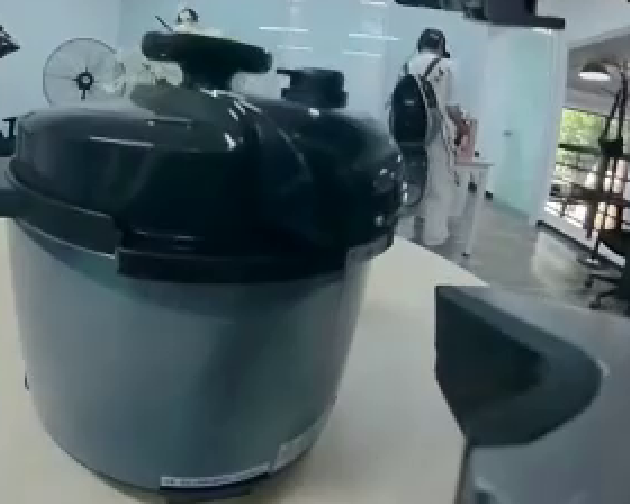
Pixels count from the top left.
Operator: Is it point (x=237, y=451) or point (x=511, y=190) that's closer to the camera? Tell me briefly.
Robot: Point (x=237, y=451) is nearer.
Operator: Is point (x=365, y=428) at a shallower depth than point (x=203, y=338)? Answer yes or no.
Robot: No.
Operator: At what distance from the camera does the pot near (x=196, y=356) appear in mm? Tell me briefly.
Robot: The depth is 143 millimetres.
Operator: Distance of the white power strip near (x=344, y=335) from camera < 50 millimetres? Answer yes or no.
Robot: I can't see the white power strip here.
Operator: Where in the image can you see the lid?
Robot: (x=196, y=178)
